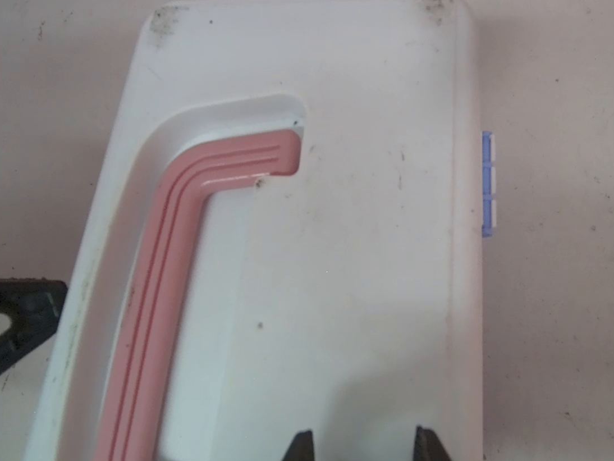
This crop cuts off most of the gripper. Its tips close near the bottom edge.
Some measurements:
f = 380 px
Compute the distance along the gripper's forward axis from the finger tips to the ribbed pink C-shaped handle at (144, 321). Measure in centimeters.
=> Roughly 3.8 centimeters.
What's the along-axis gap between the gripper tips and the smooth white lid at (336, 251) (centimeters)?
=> That'd be 4.1 centimeters.
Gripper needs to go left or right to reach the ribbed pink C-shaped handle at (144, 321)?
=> Going by the photo, left.
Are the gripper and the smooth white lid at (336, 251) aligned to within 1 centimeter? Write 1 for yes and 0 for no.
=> 0
